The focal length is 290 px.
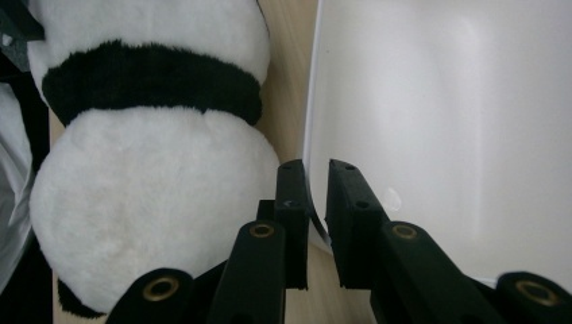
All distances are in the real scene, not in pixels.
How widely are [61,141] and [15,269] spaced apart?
270 mm

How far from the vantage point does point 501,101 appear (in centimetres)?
24.1

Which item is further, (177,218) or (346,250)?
(177,218)

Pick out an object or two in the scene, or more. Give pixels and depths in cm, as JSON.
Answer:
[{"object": "thin wall", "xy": [439, 101], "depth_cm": 24.2}, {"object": "plush", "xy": [149, 176], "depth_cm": 13.8}]

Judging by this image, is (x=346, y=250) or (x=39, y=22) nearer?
(x=346, y=250)

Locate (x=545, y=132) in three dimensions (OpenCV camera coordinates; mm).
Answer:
(200, -22, 224)

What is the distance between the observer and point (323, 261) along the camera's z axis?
0.780 feet

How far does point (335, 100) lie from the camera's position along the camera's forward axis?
21.4 cm

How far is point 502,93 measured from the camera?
241 mm

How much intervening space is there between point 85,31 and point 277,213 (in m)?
0.146

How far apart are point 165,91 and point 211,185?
5.5 cm

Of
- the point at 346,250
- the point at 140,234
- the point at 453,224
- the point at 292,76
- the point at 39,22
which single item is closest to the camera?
the point at 346,250

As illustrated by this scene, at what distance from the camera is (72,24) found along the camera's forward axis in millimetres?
147

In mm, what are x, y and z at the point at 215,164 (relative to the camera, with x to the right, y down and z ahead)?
(-35, 1, 147)

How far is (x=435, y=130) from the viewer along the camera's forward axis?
23.5cm

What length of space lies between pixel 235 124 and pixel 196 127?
2.3 centimetres

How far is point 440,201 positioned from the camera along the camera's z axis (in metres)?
0.222

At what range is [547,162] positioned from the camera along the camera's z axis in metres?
0.220
